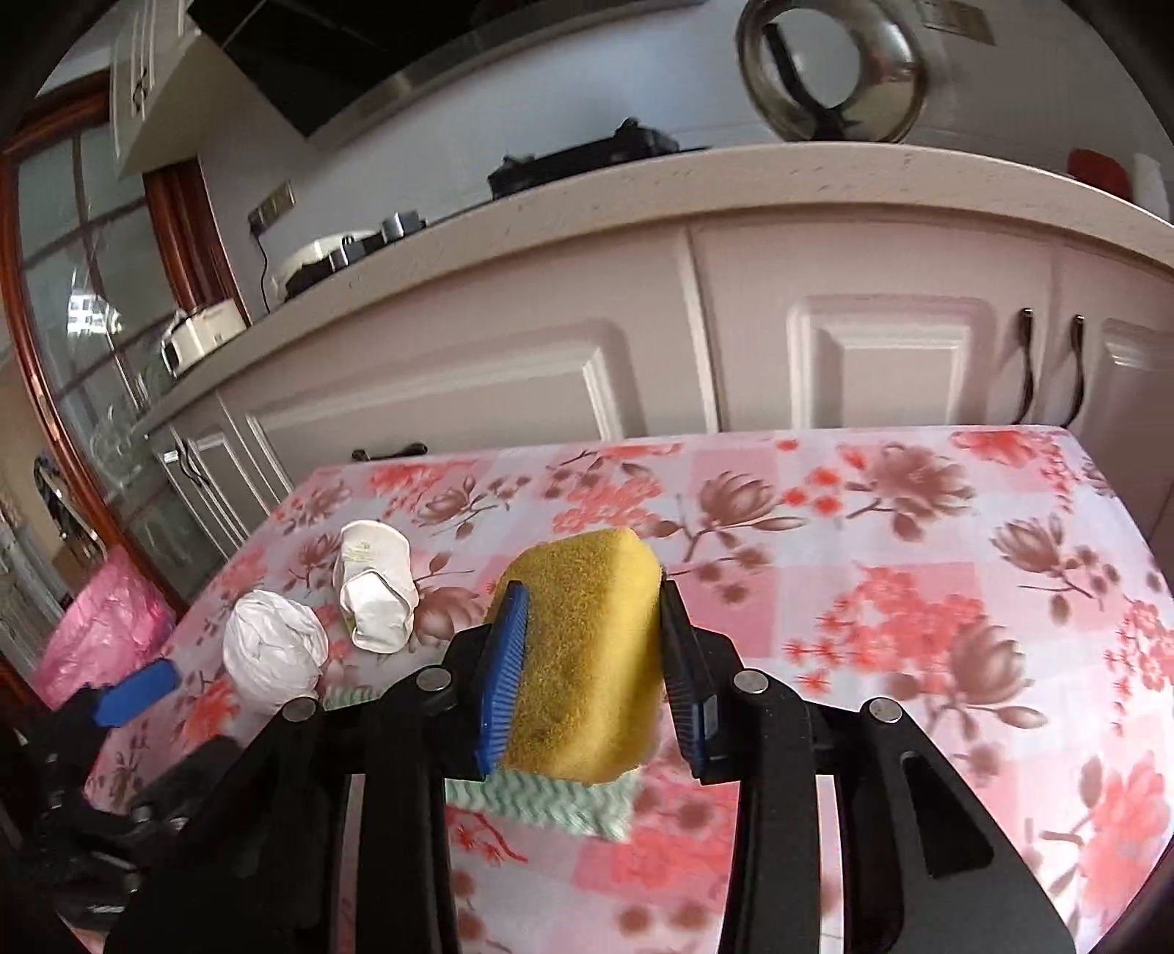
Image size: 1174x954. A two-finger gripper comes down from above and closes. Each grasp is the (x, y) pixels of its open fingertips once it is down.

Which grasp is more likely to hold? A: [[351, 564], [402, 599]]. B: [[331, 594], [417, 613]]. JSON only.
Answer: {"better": "B", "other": "too_narrow"}

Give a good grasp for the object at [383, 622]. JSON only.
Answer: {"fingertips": [[330, 603], [420, 556]]}

